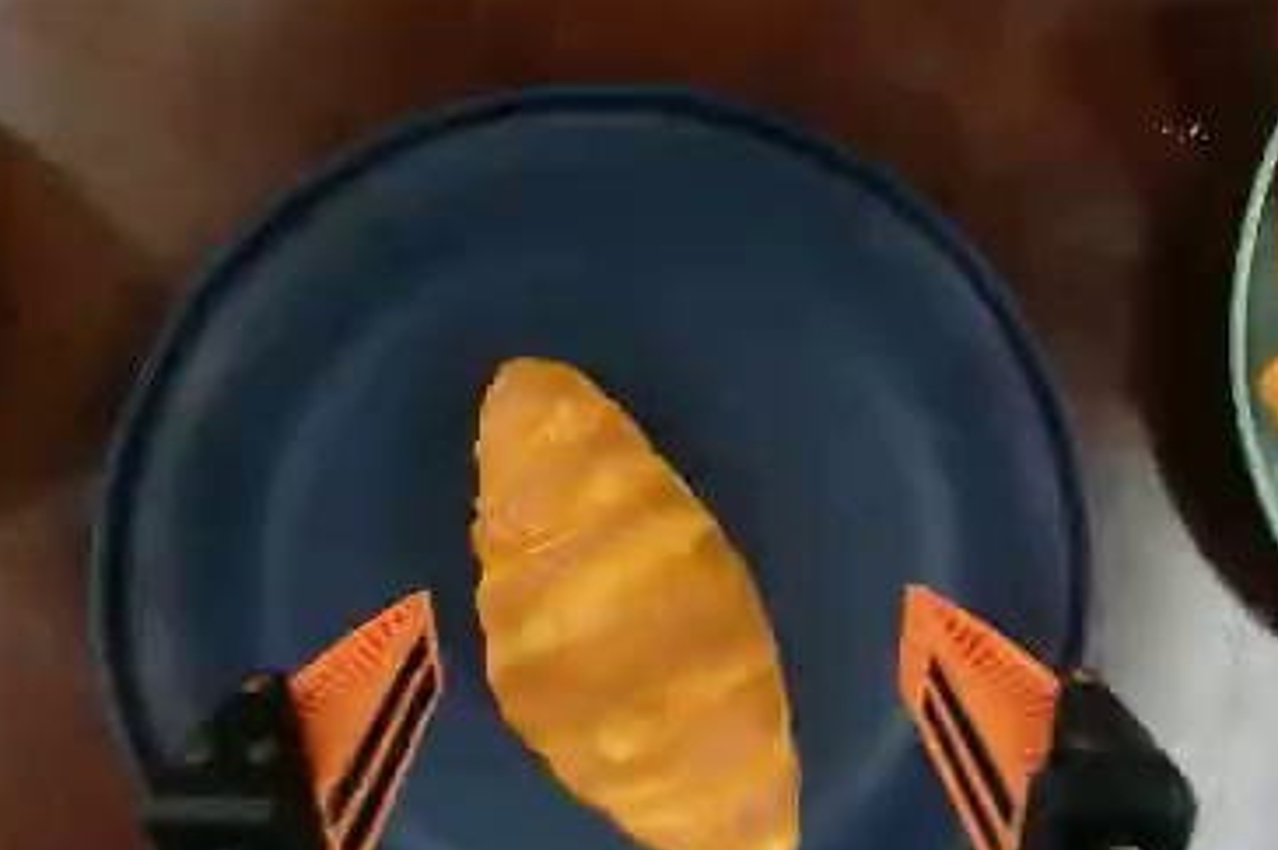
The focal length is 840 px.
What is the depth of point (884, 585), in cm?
23.3
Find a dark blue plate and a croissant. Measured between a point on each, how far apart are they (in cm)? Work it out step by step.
Dark blue plate: at (800, 334), depth: about 22.6 cm
Croissant: at (628, 641), depth: about 18.7 cm
Offset in the image plane: about 8.8 cm
Depth offset = 22.6 - 18.7 = 3.9 cm
Distance = sqrt(offset in the image plane^2 + depth offset^2) = sqrt(8.8^2 + 3.9^2) = 9.6 cm
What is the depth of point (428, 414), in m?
0.221
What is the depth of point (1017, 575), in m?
0.231
